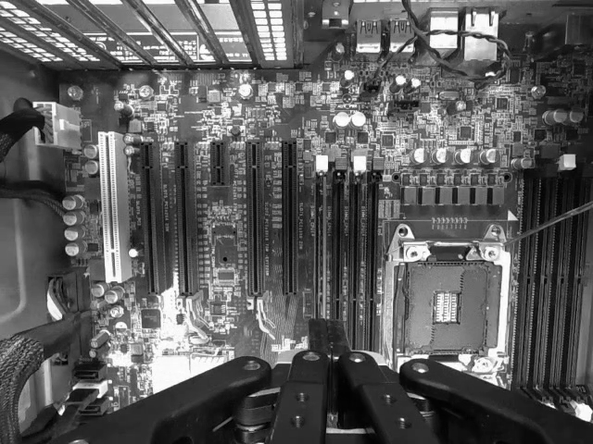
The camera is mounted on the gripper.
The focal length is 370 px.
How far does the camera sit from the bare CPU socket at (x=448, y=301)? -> 22.1 centimetres
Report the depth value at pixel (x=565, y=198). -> 21.3 centimetres
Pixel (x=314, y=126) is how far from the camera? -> 21.3 centimetres
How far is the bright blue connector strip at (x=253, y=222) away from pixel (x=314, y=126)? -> 6.6 centimetres
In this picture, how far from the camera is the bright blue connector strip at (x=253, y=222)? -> 21.2 centimetres
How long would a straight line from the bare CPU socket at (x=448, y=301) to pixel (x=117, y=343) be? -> 20.6 centimetres
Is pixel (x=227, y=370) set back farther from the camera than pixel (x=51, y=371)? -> no
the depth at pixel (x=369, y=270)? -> 21.8 centimetres
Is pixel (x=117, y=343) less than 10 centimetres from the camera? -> no
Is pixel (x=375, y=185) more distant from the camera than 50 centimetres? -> no
